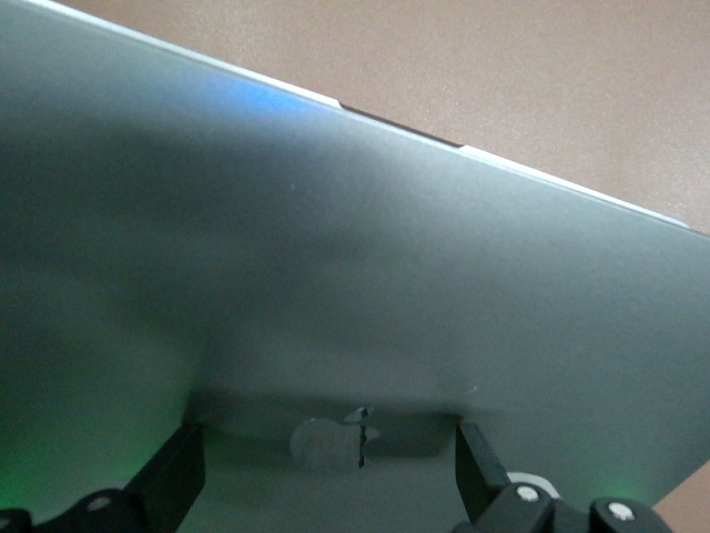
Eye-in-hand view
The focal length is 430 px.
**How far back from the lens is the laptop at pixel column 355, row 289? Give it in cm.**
13.3 centimetres

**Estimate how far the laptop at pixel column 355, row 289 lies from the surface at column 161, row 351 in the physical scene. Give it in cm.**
6.4 centimetres

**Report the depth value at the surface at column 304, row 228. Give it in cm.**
12.5 centimetres

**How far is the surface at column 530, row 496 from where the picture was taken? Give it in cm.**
10.2 centimetres

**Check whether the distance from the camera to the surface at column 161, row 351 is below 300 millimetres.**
yep

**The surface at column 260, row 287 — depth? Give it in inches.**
5.1 inches

